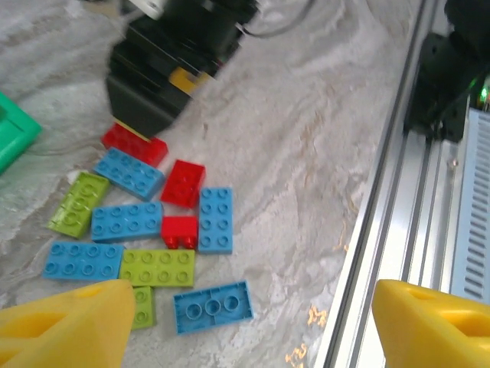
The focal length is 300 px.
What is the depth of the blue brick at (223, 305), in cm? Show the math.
Physical size: about 6.3 cm
Endpoints: (176, 315), (250, 300)
Size in the image = sqrt((250 - 176)^2 + (315 - 300)^2) = 76 px
Distance from the camera = focal length * physical size / size in the image = 300 * 6.3 / 76 = 24.9 cm
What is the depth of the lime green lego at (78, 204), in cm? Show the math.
Physical size: about 6.3 cm
Endpoints: (64, 233), (93, 175)
Size in the image = sqrt((93 - 64)^2 + (233 - 175)^2) = 65 px
Distance from the camera = focal length * physical size / size in the image = 300 * 6.3 / 65 = 29.1 cm
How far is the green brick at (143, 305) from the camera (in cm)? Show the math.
Physical size: about 3.2 cm
Endpoints: (143, 287), (143, 327)
Size in the image = 327 - 287 = 40 px
Distance from the camera = focal length * physical size / size in the image = 300 * 3.2 / 40 = 24.0 cm
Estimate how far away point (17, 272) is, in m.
0.271
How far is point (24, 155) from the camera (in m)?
0.325
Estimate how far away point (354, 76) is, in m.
0.416
